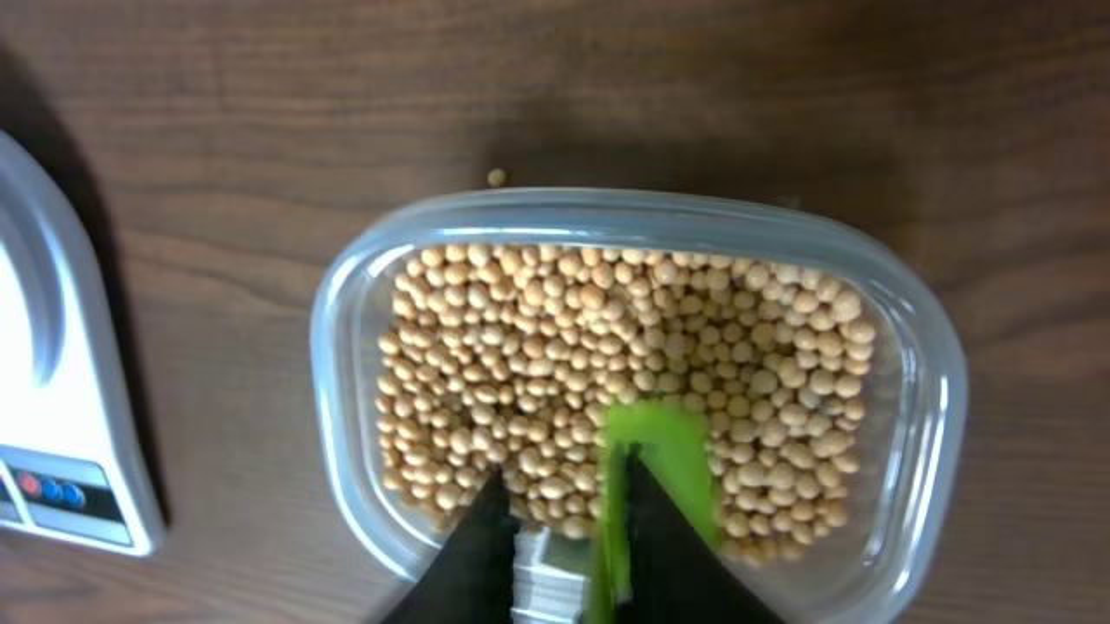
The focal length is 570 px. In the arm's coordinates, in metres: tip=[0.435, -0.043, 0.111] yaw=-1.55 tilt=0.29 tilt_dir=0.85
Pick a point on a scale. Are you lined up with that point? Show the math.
Scale: pixel (78, 500)
Going straight down, the gripper lands at: (608, 363)
Offset right in the image ≈ -0.269 m
Offset up in the image ≈ -0.104 m
Image right, in the arm's axes = (cos(yaw), sin(yaw)) = (cos(-1.55), sin(-1.55)) = (0.021, -1.000)
Image up, in the arm's axes = (-sin(yaw), cos(yaw)) = (1.000, 0.021)
Move = offset right × image right + offset up × image up = -0.269 × (0.021, -1.000) + (-0.104) × (1.000, 0.021) = (-0.110, 0.267) m
Goal = tip + move = (0.435, -0.043) + (-0.110, 0.267) = (0.325, 0.224) m
Distance to move = √((-0.110)² + 0.267²) = 0.289 m
Lined up (within 0.02 m)? 0.289 ≥ 0.02, so no
